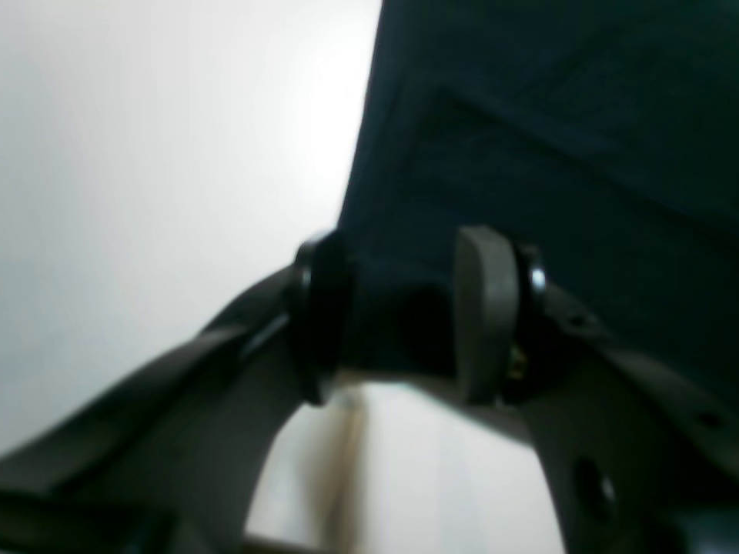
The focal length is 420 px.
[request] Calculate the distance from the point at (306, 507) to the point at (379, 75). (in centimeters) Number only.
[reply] 20.4
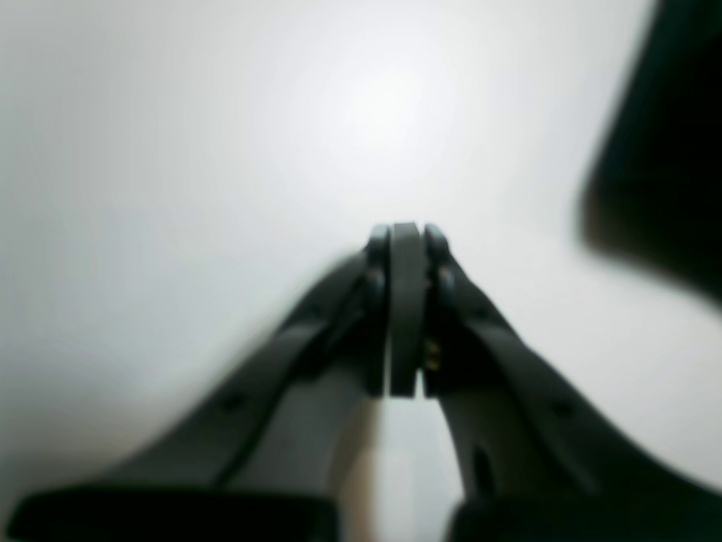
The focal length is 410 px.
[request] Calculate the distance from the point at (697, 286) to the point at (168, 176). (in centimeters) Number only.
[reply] 21.3
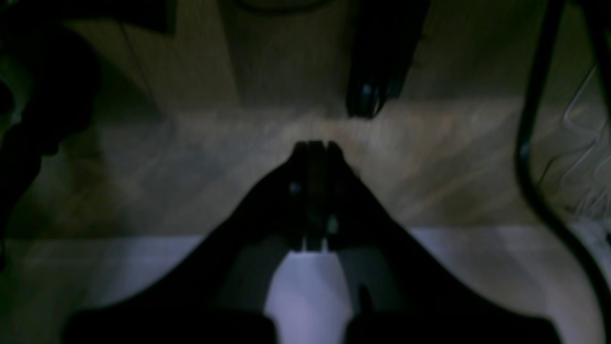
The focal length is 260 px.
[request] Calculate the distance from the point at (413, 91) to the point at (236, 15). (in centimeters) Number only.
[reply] 10.5
